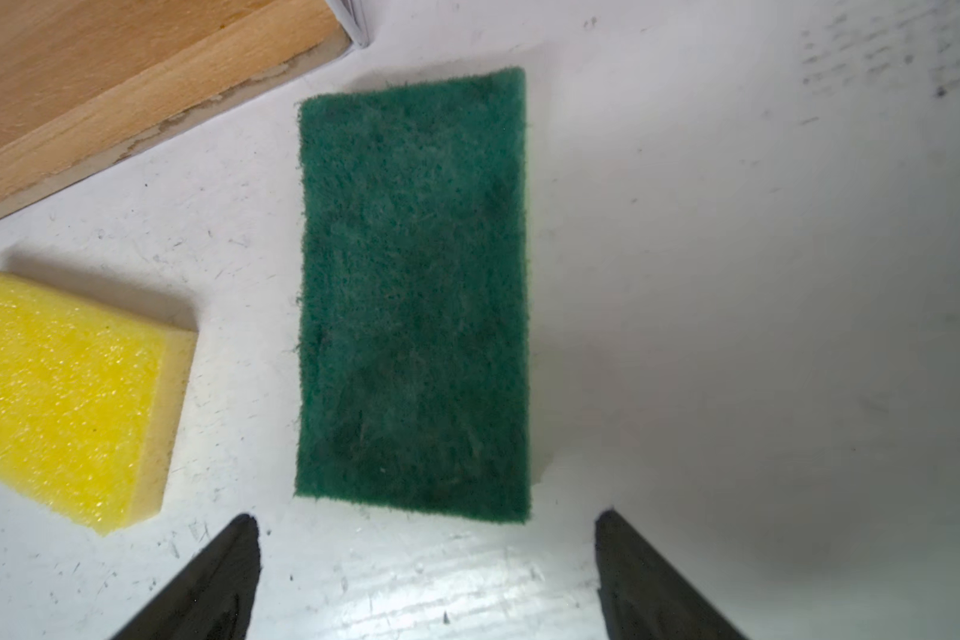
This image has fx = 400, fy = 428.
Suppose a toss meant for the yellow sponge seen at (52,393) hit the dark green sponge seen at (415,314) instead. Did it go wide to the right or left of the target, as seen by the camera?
Right.
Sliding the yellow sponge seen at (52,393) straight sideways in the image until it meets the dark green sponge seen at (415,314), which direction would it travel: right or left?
Right.
